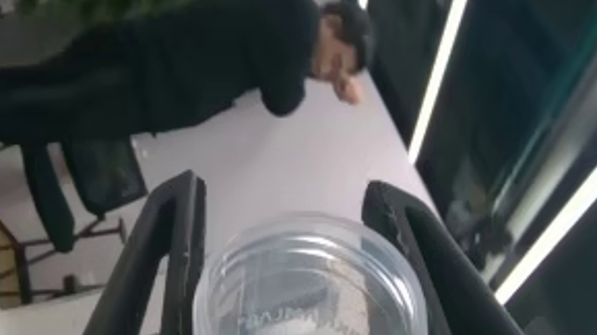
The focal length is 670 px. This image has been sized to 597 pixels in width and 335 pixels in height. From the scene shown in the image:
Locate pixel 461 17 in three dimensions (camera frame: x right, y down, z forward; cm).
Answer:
(115.5, -106.1, 508.3)

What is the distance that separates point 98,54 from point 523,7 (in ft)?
11.201

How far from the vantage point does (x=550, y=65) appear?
173.75 inches

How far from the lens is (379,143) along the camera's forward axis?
149.61 inches

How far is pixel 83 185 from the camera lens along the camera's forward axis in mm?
3009

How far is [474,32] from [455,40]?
0.171 meters

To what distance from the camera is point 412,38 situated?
5.650 meters

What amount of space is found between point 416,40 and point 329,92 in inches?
75.55

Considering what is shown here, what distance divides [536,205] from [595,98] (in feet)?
3.121

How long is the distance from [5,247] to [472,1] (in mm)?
3576

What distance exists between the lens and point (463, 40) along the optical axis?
5168 mm

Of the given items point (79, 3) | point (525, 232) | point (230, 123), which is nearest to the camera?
point (79, 3)

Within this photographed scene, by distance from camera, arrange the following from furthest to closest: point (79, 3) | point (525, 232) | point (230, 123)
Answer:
point (525, 232), point (230, 123), point (79, 3)

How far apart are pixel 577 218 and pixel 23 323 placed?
145.34 inches

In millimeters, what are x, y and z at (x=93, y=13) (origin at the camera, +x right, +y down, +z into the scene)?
(-923, -688, 3013)

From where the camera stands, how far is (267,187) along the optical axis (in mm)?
3591

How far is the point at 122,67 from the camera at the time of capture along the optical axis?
6.114ft

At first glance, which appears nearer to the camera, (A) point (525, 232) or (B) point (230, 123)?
(B) point (230, 123)

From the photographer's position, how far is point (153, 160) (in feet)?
12.026

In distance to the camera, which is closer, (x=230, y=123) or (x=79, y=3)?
(x=79, y=3)

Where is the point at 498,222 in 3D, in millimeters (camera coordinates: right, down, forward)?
(1351, 384, 4705)

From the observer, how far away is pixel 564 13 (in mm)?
4263
